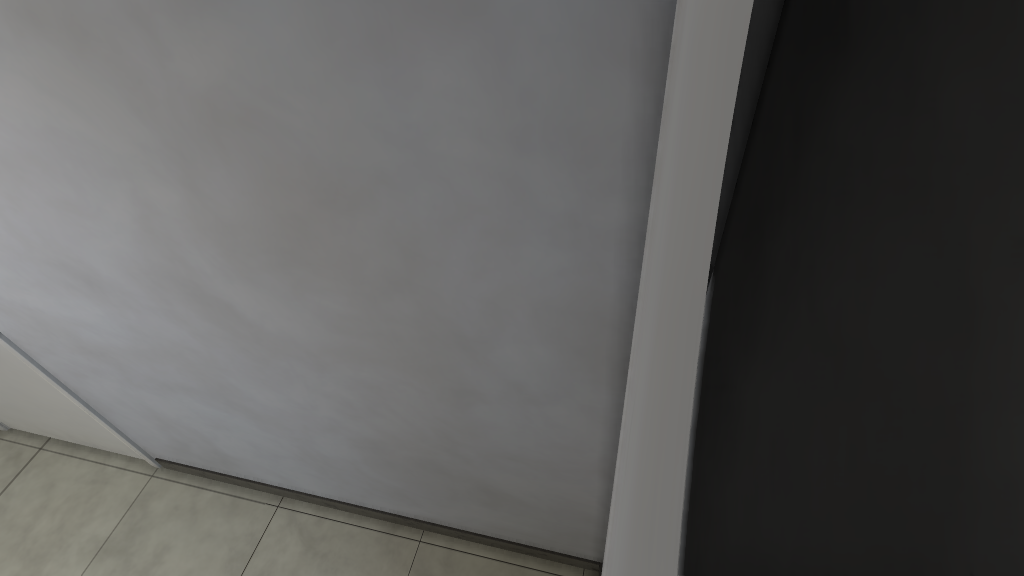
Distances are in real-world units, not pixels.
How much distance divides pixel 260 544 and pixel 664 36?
221.0 centimetres

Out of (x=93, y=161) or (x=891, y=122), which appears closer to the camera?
(x=891, y=122)

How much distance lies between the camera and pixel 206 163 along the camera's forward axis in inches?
35.02

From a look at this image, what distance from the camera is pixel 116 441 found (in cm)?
222.0

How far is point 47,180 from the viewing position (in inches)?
40.57

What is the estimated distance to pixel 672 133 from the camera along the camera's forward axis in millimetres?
87

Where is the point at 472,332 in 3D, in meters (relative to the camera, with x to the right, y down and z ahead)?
(-0.076, 0.086, 1.051)

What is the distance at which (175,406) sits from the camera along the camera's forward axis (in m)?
1.749

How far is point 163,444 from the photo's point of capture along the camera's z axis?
2.083 meters

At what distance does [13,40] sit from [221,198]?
0.340 meters

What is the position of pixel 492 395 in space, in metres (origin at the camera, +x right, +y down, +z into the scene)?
(-0.043, 0.238, 1.207)

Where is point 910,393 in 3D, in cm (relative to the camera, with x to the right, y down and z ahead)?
(14.7, 3.9, 20.2)

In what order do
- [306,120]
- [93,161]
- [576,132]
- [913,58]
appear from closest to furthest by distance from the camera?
[913,58]
[576,132]
[306,120]
[93,161]

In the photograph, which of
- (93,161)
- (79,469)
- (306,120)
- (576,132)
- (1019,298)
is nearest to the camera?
(1019,298)

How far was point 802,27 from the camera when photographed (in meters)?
0.440

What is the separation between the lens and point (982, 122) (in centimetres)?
17.9

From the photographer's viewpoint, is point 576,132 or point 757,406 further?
point 576,132

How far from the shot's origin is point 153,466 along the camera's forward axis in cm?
230.4

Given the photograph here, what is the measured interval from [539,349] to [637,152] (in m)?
0.468

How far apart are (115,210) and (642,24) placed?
1023 mm

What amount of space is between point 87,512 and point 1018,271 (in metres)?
2.890

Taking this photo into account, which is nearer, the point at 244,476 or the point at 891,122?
the point at 891,122

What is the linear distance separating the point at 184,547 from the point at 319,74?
2090 mm
